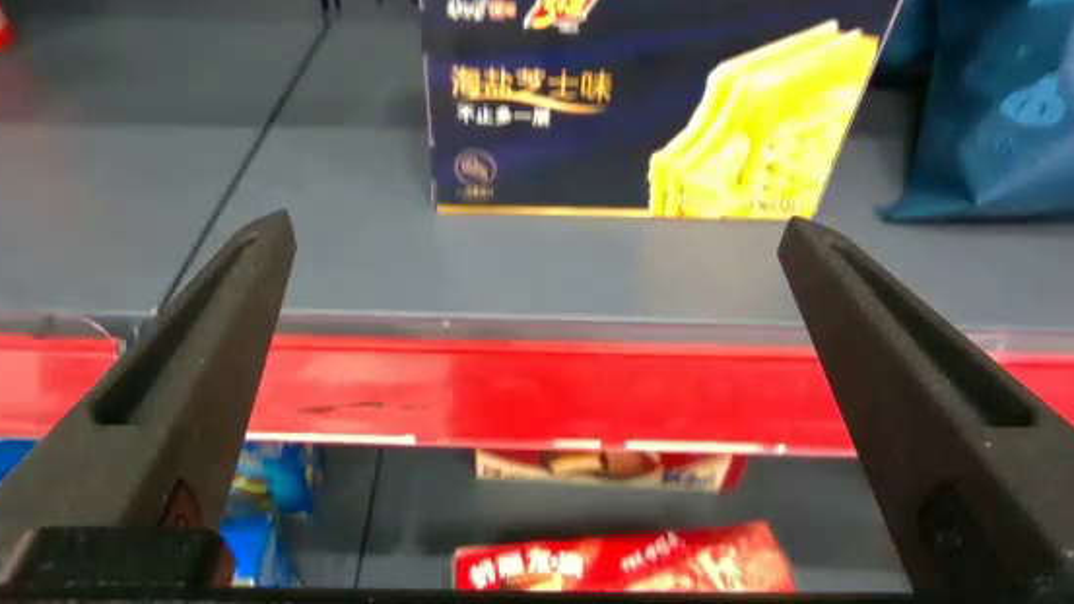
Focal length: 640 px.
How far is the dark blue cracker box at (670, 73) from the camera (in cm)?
23.5
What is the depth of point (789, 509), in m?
0.627
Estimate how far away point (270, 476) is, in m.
0.568
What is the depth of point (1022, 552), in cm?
6.5
